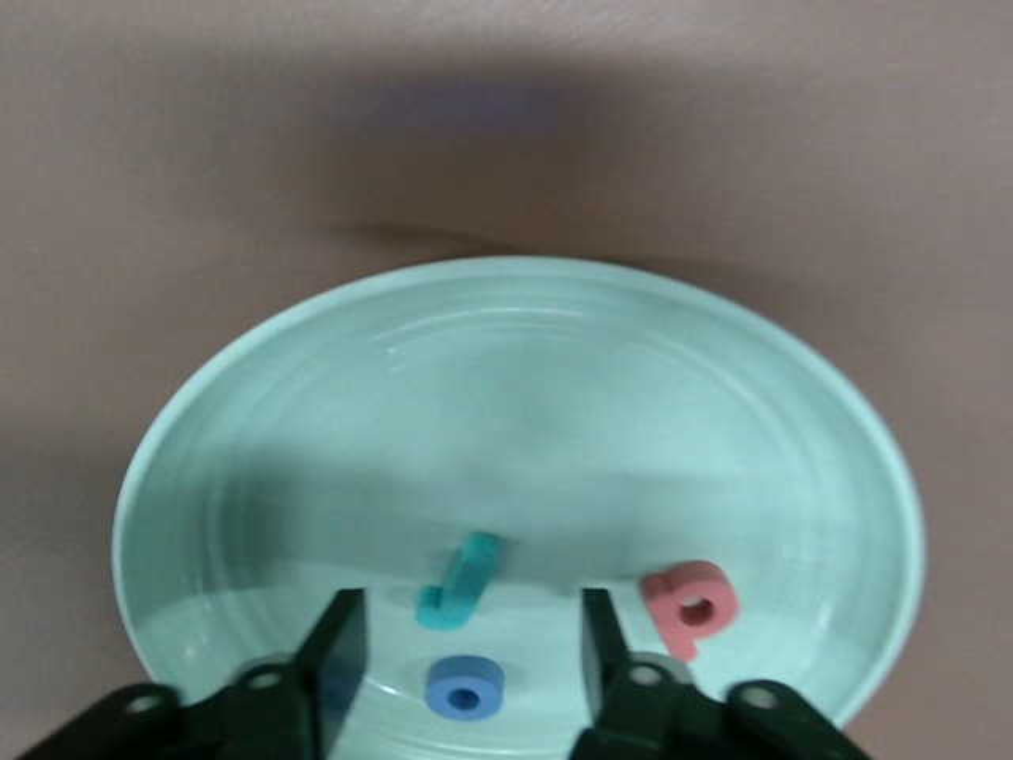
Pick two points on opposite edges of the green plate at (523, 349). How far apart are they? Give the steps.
Real size ~ 17.7 cm
Edges: (117, 509), (920, 509)
Size in the image = 920 - 117 = 803 px
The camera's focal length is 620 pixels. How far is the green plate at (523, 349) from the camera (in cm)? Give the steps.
Distance = focal length * real size / size in the image = 620 * 17.7 / 803 = 13.7 cm
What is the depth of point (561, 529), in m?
0.16
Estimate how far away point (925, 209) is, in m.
0.13
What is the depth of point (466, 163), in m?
0.12
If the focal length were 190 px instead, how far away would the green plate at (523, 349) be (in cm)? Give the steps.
Distance = focal length * real size / size in the image = 190 * 17.7 / 803 = 4.2 cm
